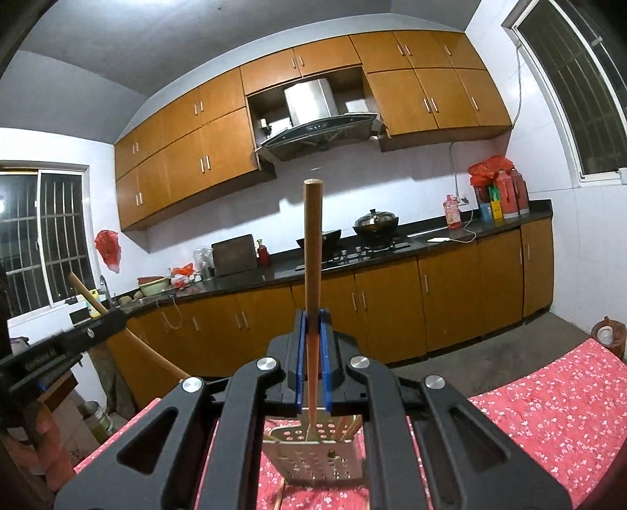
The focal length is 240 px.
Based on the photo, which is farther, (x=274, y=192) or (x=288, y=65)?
(x=274, y=192)

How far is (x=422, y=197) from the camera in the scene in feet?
5.763

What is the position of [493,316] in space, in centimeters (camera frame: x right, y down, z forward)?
(119.9, 40.6, 124.6)

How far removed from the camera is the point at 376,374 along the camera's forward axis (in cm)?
6.9

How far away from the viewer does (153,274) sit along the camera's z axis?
2246 mm

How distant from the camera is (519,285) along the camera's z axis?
1181 mm

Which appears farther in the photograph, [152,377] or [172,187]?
[172,187]

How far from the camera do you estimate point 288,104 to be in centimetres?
152.4

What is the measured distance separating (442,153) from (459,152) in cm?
16.8

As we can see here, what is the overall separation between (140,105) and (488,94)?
3.157 meters

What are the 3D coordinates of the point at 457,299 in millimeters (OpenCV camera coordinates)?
(882, 270, 1273)

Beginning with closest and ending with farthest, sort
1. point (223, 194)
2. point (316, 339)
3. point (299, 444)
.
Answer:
point (316, 339), point (299, 444), point (223, 194)

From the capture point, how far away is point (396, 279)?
131.9 cm

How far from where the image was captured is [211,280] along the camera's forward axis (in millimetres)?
1930

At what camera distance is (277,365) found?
74 mm

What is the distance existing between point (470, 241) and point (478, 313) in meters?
0.485

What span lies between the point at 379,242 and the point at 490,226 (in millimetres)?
791

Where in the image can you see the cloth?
(549, 411)
